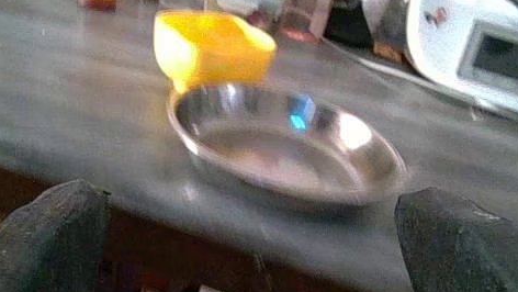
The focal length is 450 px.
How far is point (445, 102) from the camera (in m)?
0.574
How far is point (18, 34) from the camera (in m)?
0.436
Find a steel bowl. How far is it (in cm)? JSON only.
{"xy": [295, 147], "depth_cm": 32.6}
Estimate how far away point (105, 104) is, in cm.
34.3
